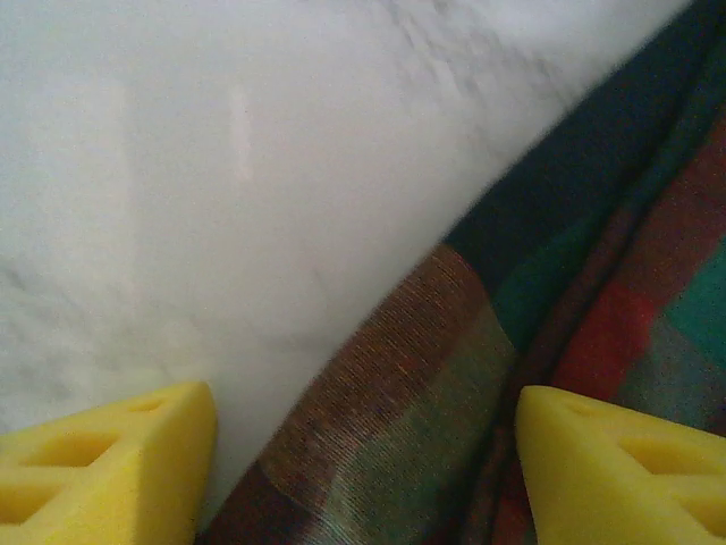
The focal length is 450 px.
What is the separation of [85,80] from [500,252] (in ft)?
0.286

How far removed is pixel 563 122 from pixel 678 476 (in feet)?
0.235

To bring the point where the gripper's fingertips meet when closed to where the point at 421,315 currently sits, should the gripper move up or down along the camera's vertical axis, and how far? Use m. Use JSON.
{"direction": "up", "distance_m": 0.021}

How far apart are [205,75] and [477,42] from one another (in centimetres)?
5.9

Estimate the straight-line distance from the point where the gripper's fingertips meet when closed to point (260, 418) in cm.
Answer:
2.3

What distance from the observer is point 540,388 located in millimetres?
88

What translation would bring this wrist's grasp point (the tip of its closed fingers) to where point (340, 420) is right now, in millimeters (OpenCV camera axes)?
(-5, -1, -10)

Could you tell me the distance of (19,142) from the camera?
0.081 meters

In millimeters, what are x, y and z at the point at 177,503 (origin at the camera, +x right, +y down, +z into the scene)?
(-33, 42, 79)

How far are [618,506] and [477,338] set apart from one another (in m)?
0.038

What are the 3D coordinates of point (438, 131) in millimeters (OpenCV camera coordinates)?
(17, -31, 98)

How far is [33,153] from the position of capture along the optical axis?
8.2cm

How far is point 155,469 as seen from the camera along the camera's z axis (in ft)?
0.232

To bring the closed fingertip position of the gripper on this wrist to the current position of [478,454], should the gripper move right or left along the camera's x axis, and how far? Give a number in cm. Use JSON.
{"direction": "right", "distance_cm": 2.3}

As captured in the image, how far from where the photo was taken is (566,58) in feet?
0.340

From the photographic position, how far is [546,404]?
0.082 metres

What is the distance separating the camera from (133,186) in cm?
8.6

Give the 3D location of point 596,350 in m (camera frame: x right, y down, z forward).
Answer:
(0.050, 0.017, 0.094)

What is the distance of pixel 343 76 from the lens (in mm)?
93

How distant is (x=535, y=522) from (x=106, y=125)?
113mm

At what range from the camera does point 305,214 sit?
0.308ft

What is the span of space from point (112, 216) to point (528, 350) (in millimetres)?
88
